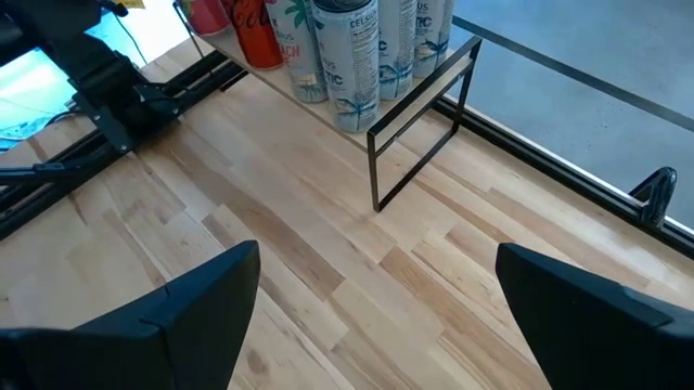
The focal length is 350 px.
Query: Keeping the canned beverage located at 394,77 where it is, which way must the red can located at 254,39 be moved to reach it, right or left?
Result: right
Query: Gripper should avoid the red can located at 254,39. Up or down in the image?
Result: down
